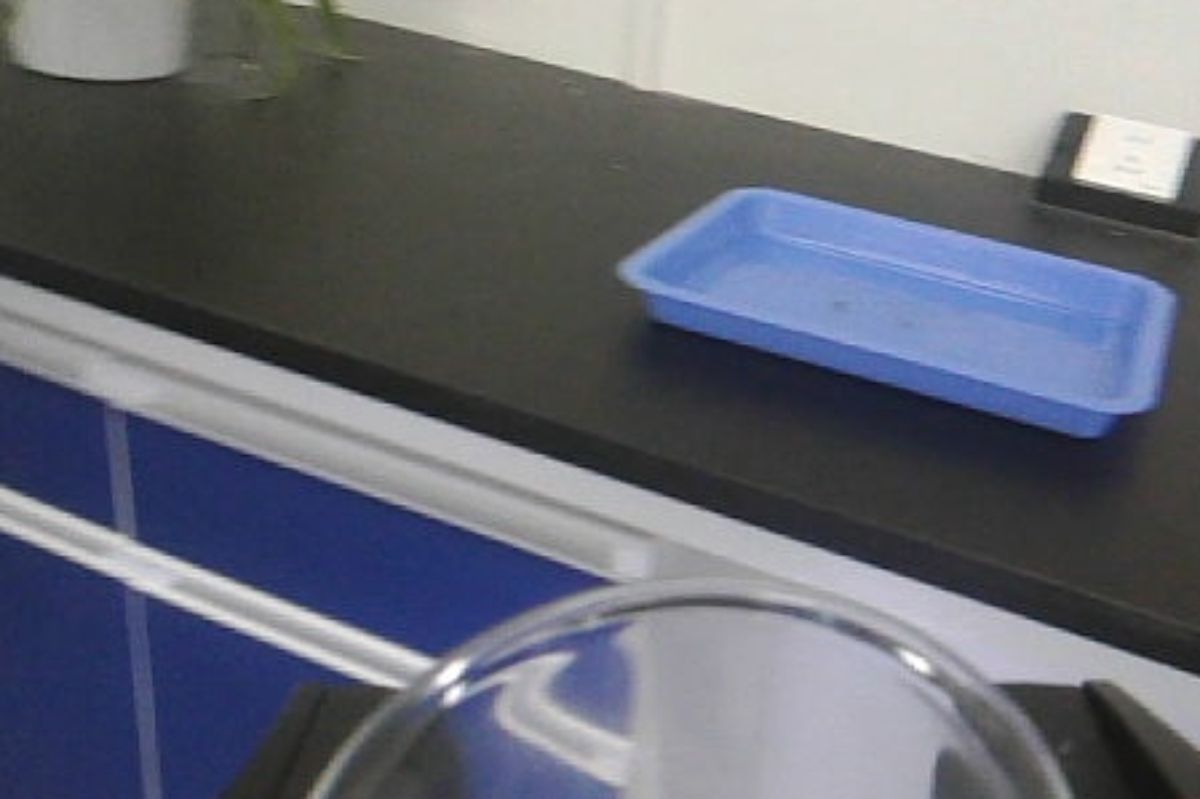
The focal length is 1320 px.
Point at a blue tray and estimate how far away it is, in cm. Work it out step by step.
Position in the image: (1035, 338)
Opposite edges: (654, 242), (1162, 369)
Apparent size = √((1162 - 654)² + (369 - 242)²) = 524 px
Real size ≈ 33.0 cm
Depth = focal length × real size / apparent size = 1320 × 33.0 / 524 = 83.1 cm
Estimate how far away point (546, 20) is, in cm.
143.7
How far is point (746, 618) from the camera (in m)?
0.115
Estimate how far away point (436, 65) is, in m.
1.371
